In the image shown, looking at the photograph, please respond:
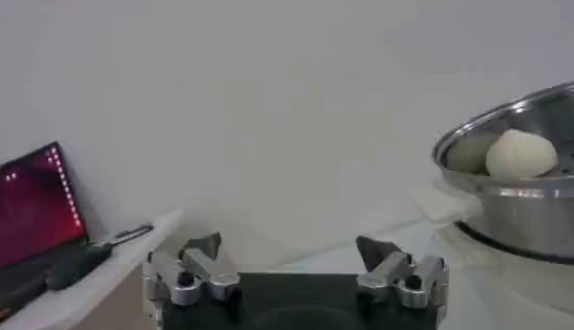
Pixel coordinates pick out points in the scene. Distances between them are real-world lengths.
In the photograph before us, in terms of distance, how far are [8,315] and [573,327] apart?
0.712 metres

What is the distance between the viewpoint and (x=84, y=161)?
2.737ft

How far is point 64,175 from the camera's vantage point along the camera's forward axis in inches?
32.67

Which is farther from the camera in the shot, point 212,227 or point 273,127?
point 212,227

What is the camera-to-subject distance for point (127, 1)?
28.71 inches

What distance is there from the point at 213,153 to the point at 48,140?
1.436ft

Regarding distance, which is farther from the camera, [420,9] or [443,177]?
[420,9]

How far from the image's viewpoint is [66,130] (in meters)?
0.823

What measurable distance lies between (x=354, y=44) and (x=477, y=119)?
299 millimetres

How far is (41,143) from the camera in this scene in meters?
0.842

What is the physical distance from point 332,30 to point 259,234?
0.468m

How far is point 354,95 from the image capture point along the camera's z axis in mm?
699

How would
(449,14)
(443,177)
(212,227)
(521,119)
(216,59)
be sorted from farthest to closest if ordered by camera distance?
(212,227) > (216,59) > (449,14) > (521,119) > (443,177)

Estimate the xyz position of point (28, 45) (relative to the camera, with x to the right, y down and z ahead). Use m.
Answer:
(-0.618, -0.286, 0.790)

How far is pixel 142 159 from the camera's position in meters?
0.808

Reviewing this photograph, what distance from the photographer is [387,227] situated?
29.54 inches

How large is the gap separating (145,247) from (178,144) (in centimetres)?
26.1

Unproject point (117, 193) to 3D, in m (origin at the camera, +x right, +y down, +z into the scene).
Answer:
(-0.421, 0.070, 0.839)

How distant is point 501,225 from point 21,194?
101.7 cm

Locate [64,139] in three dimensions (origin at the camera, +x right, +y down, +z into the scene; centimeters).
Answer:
(-55.2, -6.2, 83.0)

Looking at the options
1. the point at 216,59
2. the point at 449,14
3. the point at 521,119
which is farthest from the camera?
the point at 216,59

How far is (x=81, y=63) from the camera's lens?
2.556 feet
